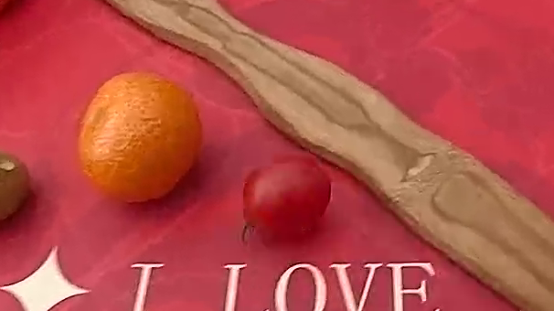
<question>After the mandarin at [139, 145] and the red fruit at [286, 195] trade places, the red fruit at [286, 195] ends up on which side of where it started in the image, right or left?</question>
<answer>left</answer>
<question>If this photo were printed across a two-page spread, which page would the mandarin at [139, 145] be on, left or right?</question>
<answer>left</answer>
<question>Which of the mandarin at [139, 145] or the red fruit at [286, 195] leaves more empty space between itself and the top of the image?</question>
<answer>the red fruit</answer>
